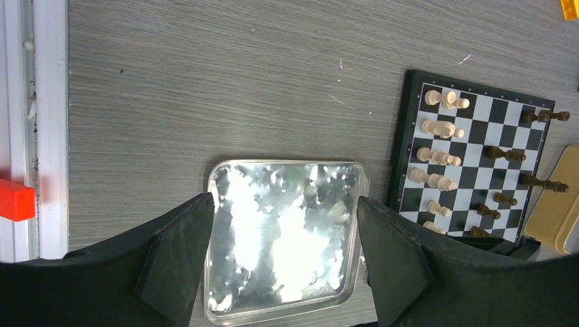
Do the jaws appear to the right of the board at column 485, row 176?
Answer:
No.
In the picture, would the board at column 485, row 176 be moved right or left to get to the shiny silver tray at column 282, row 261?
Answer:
left
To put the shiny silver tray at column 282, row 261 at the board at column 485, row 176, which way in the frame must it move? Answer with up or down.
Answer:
up
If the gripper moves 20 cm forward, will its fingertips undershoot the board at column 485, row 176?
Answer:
No.
